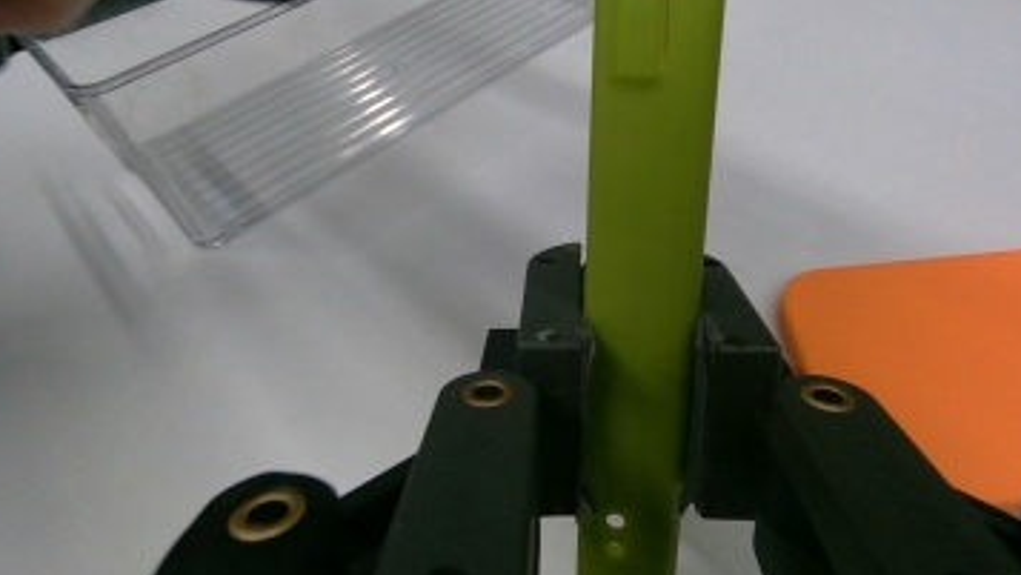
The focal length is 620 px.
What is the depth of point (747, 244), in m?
0.218
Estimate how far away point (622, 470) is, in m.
0.083
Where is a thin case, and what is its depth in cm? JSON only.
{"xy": [647, 193], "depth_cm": 7.5}
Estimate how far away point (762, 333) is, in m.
0.076
